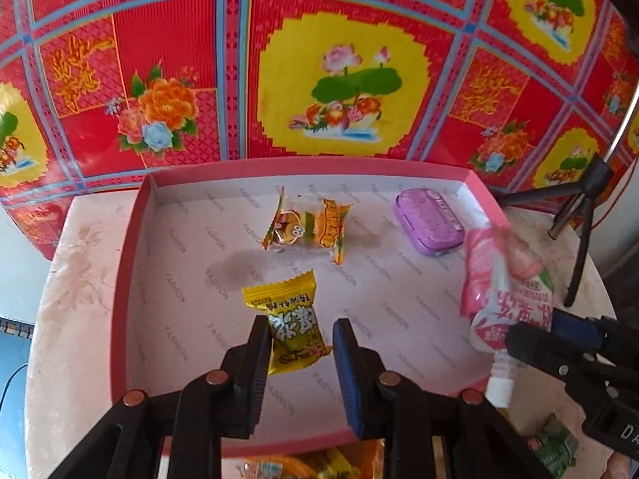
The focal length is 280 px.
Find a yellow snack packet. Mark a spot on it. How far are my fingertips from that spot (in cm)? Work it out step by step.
Where the fingertips would meet: at (298, 324), depth: about 13.1 cm
Yellow snack packet: at (299, 345), depth: about 10.7 cm
Ahead = object depth - fingertip depth = 10.7 - 13.1 = -2.4 cm
Right of the fingertips: about 0.1 cm
Down from the fingertips: about 0.3 cm
Straight-line distance = sqrt(ahead^2 + right^2 + down^2) = sqrt((-2.4)^2 + 0.1^2 + 0.3^2) = 2.4 cm
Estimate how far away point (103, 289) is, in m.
0.148
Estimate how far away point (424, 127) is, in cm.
18.0
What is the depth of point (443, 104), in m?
0.161
